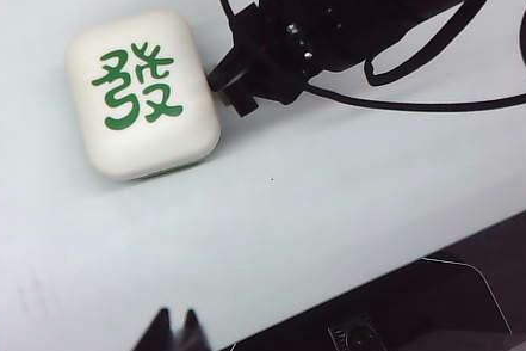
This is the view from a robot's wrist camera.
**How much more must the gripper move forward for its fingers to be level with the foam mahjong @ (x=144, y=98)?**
around 23.5 cm

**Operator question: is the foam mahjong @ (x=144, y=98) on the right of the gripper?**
no

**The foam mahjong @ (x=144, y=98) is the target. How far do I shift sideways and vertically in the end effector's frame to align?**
4.5 cm to the left, 7.7 cm down

